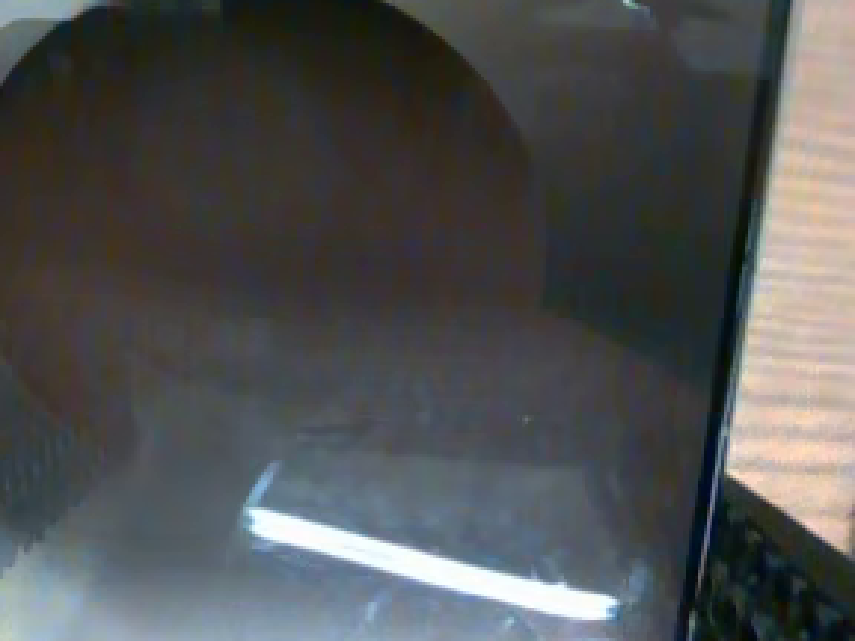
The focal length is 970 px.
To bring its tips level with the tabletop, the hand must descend 10.1 cm.
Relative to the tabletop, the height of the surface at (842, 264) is 0.0 cm.
